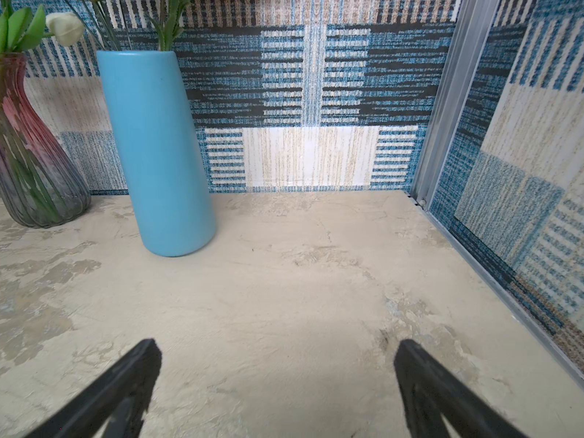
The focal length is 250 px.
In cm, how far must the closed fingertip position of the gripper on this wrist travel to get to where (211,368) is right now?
14.9

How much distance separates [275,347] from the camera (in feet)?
0.745

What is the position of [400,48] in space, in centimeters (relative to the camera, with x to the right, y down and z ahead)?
(17.4, -25.6, 40.4)

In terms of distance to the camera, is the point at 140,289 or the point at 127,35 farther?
the point at 127,35

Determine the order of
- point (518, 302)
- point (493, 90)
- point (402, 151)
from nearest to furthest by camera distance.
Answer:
point (518, 302) < point (493, 90) < point (402, 151)

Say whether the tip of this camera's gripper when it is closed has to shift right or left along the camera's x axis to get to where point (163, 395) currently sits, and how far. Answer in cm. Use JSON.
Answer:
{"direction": "left", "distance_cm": 9.5}

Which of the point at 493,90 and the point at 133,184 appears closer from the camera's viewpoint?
the point at 133,184

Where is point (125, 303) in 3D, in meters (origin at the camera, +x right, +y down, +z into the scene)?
(-0.181, 0.086, 0.258)

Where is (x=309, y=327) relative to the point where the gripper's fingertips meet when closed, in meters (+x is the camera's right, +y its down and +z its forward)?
(0.023, 0.050, 0.150)

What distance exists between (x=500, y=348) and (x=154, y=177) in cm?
37.4

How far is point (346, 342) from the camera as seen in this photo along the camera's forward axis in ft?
0.767

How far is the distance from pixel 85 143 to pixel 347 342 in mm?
550

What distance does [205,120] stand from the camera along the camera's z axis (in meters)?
0.441

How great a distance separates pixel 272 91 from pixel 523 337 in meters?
0.439

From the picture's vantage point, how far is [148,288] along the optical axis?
0.275 m

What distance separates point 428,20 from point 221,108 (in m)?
0.352

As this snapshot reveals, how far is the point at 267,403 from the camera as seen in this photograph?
19.1cm

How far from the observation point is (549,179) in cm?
29.5

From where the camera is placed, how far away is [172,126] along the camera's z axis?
250mm

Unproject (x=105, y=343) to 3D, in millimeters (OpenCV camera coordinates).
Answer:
(-175, 109, 222)

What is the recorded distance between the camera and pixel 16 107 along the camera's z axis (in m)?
0.304

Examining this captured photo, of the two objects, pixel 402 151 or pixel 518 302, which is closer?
pixel 518 302

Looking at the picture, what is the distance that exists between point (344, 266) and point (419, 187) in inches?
11.52

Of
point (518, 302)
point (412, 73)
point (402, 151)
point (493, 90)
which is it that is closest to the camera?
point (518, 302)

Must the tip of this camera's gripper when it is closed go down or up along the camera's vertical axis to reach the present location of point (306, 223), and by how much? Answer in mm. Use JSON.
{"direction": "up", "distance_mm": 43}

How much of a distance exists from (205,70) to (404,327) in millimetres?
446

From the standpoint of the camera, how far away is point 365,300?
27.4 cm
